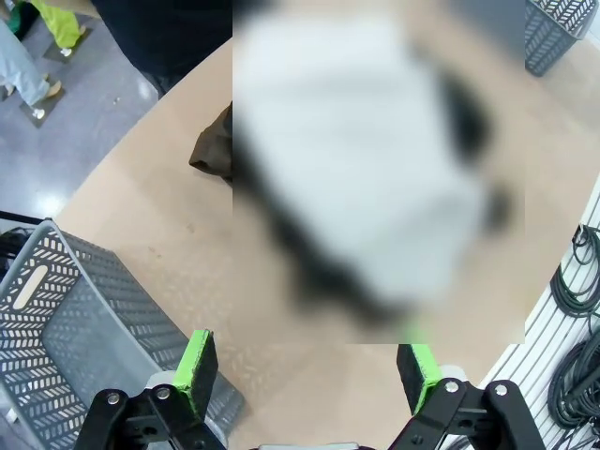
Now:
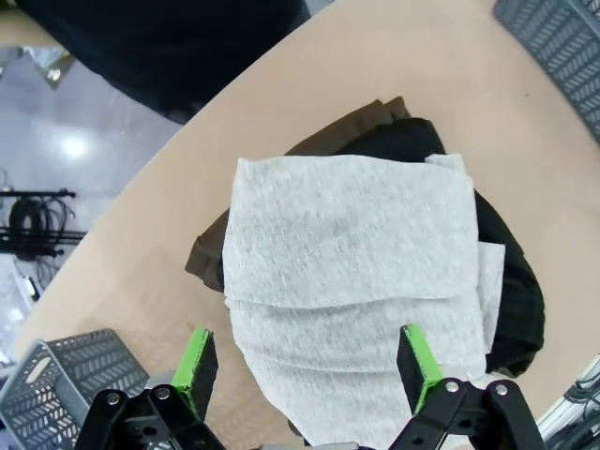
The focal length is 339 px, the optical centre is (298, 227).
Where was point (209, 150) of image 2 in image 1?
[207, 88]
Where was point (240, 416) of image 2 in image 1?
[239, 317]
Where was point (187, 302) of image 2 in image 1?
[188, 206]
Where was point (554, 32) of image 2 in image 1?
out of view
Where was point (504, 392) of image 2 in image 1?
on the gripper
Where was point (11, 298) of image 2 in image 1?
out of view
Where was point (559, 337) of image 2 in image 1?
[530, 208]
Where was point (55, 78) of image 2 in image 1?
[40, 118]
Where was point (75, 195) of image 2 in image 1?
hidden
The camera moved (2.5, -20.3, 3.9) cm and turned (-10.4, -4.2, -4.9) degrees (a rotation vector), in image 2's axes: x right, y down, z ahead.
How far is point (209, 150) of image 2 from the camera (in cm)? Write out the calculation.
In image 1: (207, 88)
Lens distortion: too large to triangulate
Depth by eye ≈ 38.2 cm
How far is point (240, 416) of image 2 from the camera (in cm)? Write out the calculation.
In image 1: (239, 317)
Lens distortion: too large to triangulate
Depth by eye ≈ 36.8 cm
